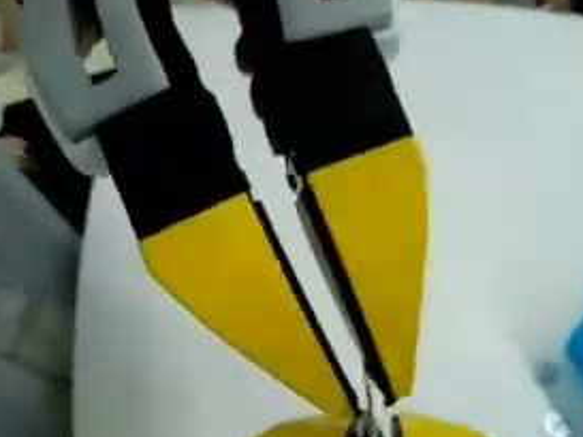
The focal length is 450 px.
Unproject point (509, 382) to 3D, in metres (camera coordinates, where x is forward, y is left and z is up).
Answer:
(0.208, -0.111, -0.090)

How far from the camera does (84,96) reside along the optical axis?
74mm

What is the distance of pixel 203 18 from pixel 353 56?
599mm

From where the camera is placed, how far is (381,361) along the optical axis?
0.085 m

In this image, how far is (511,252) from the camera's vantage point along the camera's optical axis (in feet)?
0.906

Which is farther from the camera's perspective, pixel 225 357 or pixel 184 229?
pixel 225 357

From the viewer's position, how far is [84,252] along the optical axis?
10.86 inches

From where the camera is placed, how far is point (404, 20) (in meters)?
0.612

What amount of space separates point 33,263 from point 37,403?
0.274ft

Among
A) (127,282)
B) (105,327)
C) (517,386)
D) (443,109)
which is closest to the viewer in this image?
(517,386)

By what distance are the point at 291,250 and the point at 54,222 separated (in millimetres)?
157

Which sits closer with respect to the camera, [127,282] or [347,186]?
[347,186]

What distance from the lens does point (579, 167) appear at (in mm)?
346

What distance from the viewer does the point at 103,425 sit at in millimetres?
195

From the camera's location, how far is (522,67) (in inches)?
19.92

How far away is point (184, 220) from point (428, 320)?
196 millimetres

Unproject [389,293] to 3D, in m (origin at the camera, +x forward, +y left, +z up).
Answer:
(0.083, -0.018, -0.014)
